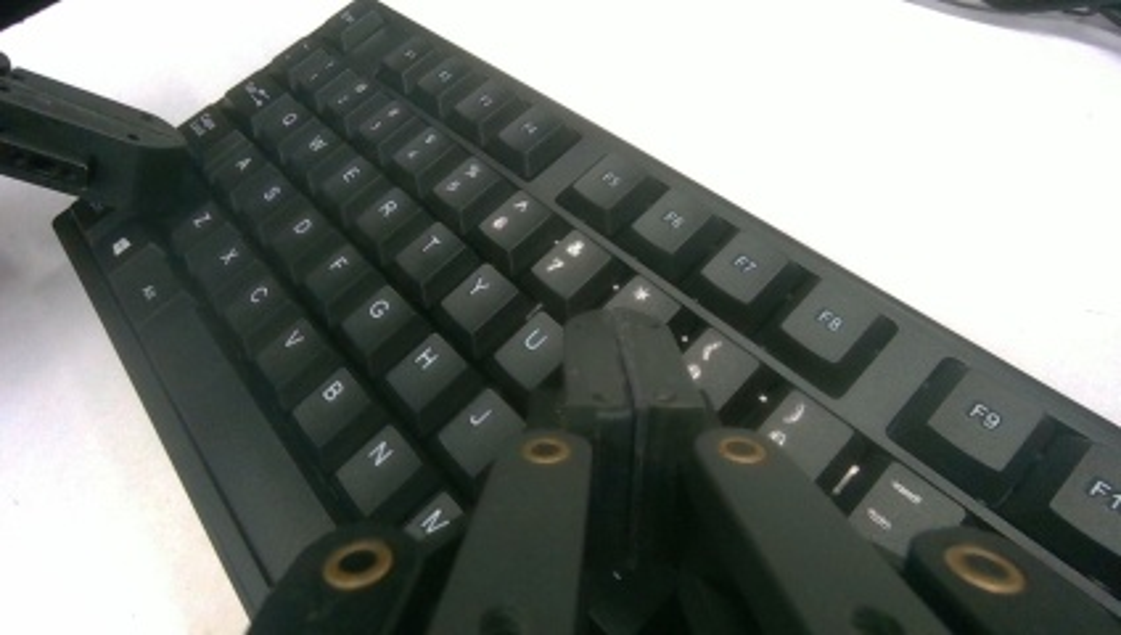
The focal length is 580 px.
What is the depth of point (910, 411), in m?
0.10
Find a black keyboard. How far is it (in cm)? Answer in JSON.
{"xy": [337, 310], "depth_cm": 13.4}
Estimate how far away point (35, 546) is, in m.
0.14
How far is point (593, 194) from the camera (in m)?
0.13
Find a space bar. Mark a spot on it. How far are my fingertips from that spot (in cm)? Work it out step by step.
Where the fingertips would meet: pixel (605, 351), depth ≈ 11.2 cm
Space bar: pixel (273, 506), depth ≈ 11.3 cm
Ahead = object depth - fingertip depth = 11.3 - 11.2 = 0.1 cm
Right of the fingertips ≈ -6.5 cm
Down from the fingertips ≈ 3.1 cm
Straight-line distance = sqrt(ahead^2 + right^2 + down^2) = sqrt(0.1^2 + (-6.5)^2 + 3.1^2) = 7.2 cm
